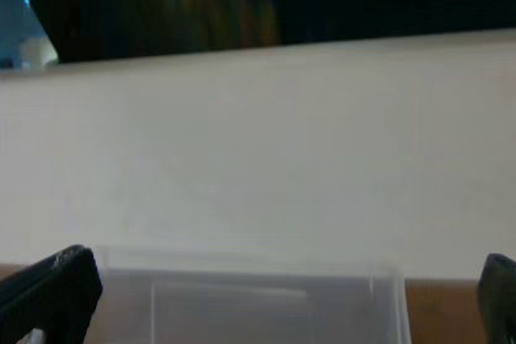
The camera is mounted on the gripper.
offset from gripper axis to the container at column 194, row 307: 0.103 metres to the left / 0.296 metres down
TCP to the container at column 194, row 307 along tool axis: 0.263 metres
